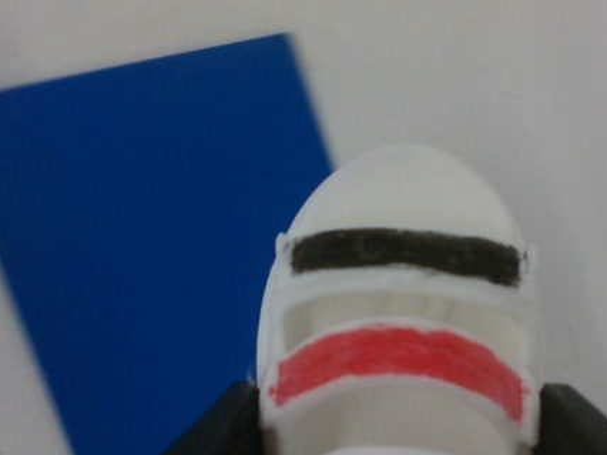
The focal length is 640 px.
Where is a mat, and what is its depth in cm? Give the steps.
Position in the image: (121, 244)
Edge pixels: (15, 302), (325, 176)
Apparent size = √((325 − 15)² + (302 − 176)²) = 335 px
True size ≈ 9.8 cm
Depth = focal length × true size / apparent size = 640 × 9.8 / 335 = 18.7 cm
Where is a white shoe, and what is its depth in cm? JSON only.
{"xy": [398, 328], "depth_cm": 10.4}
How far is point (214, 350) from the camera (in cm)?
19.8
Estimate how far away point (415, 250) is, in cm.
11.6
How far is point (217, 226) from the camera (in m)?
0.20
